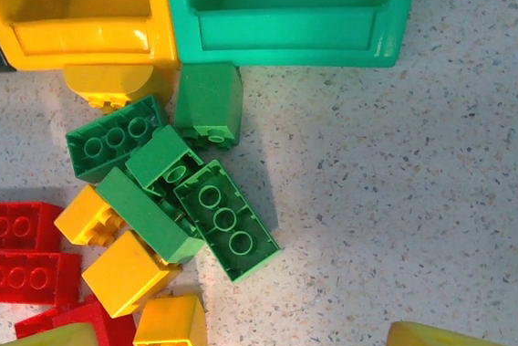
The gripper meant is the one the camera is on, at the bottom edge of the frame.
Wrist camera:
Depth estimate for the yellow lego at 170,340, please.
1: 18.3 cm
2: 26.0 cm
1
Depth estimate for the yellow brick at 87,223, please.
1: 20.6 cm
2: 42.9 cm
1
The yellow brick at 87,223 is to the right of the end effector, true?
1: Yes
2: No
2
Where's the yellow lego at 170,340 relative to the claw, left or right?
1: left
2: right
1
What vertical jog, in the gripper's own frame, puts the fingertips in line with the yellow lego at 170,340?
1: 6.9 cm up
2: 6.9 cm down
2
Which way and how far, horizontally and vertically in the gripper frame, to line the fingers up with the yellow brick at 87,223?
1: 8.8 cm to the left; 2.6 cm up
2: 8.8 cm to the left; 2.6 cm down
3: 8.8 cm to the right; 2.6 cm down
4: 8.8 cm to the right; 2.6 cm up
2
